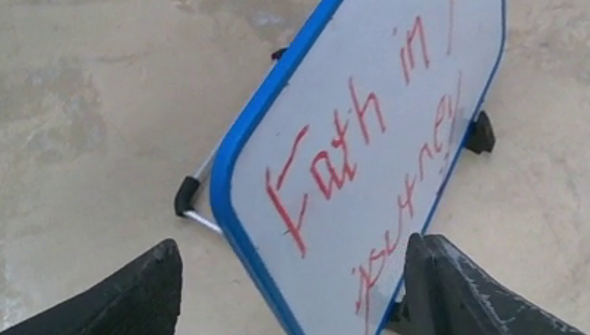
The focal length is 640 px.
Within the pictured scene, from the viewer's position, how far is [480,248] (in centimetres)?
42.2

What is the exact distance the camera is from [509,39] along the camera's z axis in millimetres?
513

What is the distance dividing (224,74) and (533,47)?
0.256 metres

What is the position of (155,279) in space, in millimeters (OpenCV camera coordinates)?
(-23, 19, 110)

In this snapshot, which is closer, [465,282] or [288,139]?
[465,282]

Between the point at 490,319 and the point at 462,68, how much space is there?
318mm

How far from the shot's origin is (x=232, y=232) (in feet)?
0.671

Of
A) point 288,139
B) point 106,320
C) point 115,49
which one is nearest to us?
point 106,320

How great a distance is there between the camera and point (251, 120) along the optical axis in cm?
19.8

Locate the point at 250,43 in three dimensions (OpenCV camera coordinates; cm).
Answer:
(-3.3, -9.3, 47.7)

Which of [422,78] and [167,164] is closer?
[422,78]

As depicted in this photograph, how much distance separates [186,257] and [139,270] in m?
0.012

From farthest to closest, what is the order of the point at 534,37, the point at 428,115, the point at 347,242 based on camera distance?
the point at 534,37, the point at 428,115, the point at 347,242

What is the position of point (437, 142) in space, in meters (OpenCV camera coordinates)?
(0.086, -0.015, 0.378)

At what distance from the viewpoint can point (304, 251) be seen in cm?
25.5

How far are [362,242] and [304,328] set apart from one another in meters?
0.057

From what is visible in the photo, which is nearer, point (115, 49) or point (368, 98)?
point (368, 98)

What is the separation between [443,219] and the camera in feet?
1.407

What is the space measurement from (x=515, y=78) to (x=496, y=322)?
17.37 inches

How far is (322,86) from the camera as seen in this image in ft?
0.763

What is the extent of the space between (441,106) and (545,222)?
0.135m

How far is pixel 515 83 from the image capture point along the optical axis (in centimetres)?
49.3

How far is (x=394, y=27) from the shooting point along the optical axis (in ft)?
0.917
